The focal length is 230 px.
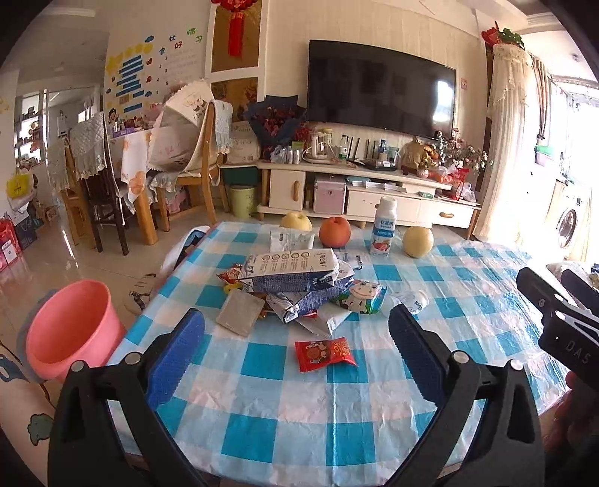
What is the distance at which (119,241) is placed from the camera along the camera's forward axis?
1421mm

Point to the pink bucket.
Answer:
(71, 330)

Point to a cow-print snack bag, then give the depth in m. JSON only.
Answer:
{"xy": [361, 296], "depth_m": 0.336}

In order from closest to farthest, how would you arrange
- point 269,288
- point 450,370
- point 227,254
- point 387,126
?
1. point 450,370
2. point 269,288
3. point 227,254
4. point 387,126

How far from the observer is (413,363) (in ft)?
0.26

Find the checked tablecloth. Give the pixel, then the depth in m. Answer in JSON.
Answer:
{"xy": [285, 378], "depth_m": 0.259}

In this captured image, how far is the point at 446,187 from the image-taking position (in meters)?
1.43

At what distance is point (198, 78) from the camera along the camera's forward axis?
58.89 inches

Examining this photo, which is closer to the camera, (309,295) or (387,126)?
(309,295)

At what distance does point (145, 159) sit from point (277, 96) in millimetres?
1090

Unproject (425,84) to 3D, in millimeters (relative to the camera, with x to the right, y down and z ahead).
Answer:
(1034, -1277, 1279)

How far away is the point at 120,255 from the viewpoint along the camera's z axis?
1.27 m

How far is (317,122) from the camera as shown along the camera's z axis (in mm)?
1602

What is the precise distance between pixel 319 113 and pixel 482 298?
5.342 feet

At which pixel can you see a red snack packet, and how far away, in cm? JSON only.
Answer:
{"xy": [324, 354], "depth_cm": 27.3}

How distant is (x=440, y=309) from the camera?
364 millimetres

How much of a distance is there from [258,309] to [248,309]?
0.02 m

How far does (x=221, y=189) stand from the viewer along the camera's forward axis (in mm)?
1798

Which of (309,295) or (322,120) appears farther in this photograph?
(322,120)

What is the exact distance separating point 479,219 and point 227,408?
7.005ft

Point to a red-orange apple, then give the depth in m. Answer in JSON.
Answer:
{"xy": [334, 232], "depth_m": 0.529}

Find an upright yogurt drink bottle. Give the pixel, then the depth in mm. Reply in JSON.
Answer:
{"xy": [384, 232], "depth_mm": 500}

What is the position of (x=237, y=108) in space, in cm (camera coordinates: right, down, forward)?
(-48.3, -112.1, 160.5)
